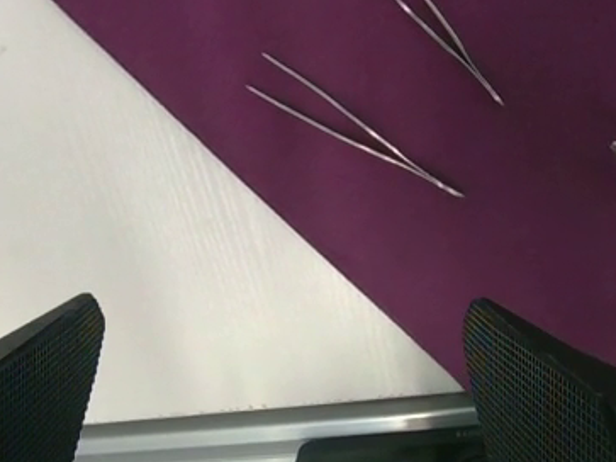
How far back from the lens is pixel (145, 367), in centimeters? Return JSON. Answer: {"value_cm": 34.2}
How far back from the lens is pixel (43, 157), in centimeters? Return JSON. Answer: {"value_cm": 30.8}
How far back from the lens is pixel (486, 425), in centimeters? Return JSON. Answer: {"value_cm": 13.2}
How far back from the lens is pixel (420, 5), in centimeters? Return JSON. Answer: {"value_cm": 25.8}
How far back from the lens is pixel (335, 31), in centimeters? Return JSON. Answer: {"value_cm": 26.6}
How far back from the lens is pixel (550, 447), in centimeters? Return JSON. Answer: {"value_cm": 10.2}
